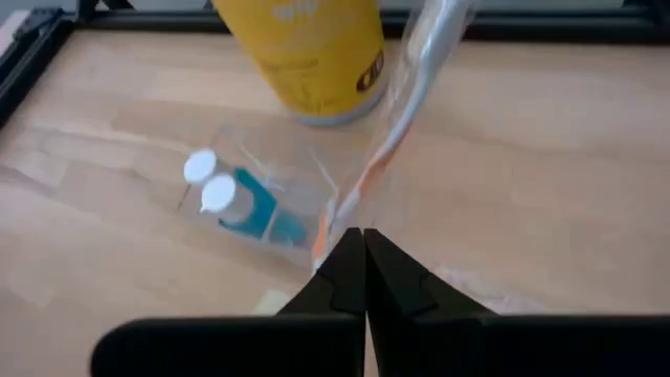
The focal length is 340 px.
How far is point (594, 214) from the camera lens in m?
0.22

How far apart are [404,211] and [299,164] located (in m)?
0.10

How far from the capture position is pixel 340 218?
0.879ft

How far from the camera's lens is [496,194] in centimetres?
24.2

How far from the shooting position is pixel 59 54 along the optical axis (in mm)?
488

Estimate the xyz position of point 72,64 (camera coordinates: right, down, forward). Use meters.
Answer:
(-0.361, -0.168, 0.468)

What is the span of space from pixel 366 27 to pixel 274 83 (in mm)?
83

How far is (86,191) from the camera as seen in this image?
360 mm

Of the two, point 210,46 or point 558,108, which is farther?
point 210,46

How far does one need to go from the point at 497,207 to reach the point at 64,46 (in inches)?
23.97

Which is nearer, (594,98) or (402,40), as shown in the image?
(594,98)

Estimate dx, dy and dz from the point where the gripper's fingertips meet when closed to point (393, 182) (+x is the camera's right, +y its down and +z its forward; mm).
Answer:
(36, -21, 159)

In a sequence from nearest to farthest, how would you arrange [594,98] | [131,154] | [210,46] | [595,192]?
[595,192] → [594,98] → [131,154] → [210,46]

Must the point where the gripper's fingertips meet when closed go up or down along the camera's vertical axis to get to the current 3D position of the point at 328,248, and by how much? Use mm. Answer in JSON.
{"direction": "down", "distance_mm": 29}

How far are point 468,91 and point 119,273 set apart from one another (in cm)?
34.3

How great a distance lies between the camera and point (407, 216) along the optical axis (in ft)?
0.83

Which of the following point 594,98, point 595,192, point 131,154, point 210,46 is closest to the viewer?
point 595,192

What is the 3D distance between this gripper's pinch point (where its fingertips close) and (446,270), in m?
0.14

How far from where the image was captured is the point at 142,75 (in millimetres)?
415

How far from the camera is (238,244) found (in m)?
0.28

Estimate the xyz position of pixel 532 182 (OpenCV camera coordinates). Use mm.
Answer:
(140, -2, 239)

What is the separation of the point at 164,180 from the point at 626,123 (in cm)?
38.7

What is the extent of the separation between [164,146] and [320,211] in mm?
194

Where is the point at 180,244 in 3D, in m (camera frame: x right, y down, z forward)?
(-0.135, 0.052, 0.300)

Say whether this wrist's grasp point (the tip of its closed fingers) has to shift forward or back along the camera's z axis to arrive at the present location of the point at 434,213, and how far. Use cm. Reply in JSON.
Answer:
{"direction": "forward", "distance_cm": 14.0}

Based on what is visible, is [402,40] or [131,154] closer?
[402,40]

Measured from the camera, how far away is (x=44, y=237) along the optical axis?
350 mm
